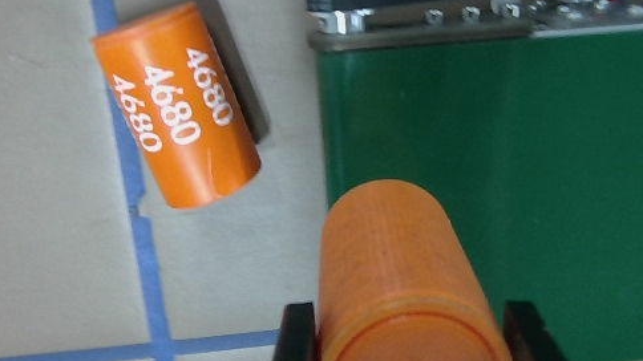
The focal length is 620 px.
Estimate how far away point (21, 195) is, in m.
0.29
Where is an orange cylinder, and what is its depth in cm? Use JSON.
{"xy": [416, 360], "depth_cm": 13.4}
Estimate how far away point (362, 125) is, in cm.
23.2
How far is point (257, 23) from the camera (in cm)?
28.1
